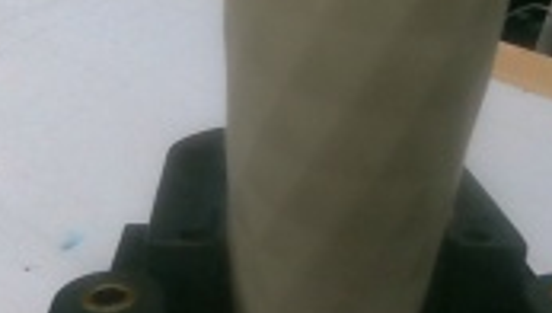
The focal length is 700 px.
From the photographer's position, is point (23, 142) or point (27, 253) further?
point (23, 142)

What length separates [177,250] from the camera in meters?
0.076

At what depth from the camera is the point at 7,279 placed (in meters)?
0.287

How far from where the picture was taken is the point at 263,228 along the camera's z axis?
0.069 metres

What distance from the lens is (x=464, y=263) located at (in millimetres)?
76

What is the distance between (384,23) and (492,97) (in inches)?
15.95

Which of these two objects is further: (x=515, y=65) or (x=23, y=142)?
(x=515, y=65)

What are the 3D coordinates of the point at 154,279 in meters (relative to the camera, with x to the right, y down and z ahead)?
(-0.013, 0.014, 0.076)

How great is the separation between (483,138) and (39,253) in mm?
249

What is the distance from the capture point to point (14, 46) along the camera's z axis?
445mm

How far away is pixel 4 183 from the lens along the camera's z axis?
13.19 inches

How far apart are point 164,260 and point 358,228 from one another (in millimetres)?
24

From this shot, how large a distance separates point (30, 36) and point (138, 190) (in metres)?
0.179

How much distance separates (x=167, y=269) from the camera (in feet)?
0.252

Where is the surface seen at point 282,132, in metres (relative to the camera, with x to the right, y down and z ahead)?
(0.000, -0.002, 0.062)

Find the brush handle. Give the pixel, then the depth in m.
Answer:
(365,106), 0.058 m

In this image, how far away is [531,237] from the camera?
0.334 metres
